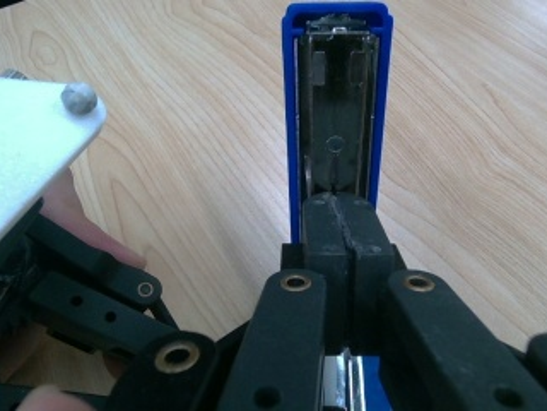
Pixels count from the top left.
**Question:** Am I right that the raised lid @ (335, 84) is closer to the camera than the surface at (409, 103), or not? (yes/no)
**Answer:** yes

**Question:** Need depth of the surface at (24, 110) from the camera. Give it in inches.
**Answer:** The estimated depth of the surface at (24, 110) from the camera is 2.6 in.

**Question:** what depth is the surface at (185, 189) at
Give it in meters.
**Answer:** In camera coordinates, the surface at (185, 189) has a depth of 0.210 m.

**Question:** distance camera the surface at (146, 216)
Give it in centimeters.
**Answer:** The depth of the surface at (146, 216) is 20.3 cm.

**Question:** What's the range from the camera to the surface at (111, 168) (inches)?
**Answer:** The range from the camera to the surface at (111, 168) is 8.7 in.

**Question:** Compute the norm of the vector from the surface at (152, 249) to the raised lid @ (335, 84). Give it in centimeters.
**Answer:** The 3D distance between the surface at (152, 249) and the raised lid @ (335, 84) comes to 13.6 cm.

